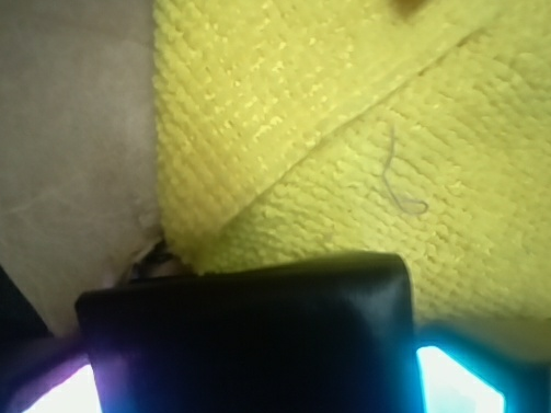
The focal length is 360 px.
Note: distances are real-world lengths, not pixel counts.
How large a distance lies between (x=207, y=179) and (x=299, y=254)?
0.020 m

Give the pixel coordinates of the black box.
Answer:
(253, 369)

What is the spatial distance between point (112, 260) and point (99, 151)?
0.019 metres

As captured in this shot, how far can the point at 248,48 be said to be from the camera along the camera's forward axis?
58 millimetres

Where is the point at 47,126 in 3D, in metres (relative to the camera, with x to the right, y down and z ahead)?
(-0.040, -0.014, 0.061)

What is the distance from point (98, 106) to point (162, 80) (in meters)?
0.013

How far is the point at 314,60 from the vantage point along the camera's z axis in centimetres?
5.7

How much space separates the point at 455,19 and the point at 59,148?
0.068 meters

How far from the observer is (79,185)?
6.0 centimetres

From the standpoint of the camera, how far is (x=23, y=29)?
62 mm

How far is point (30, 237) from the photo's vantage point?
0.194 feet

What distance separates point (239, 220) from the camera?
0.060 metres

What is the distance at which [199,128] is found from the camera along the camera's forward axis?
60 millimetres

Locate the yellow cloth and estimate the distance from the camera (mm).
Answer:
[372, 127], 59 mm

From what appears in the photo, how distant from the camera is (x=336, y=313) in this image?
0.180ft

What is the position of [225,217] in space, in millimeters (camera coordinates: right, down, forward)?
(-8, 2, 60)
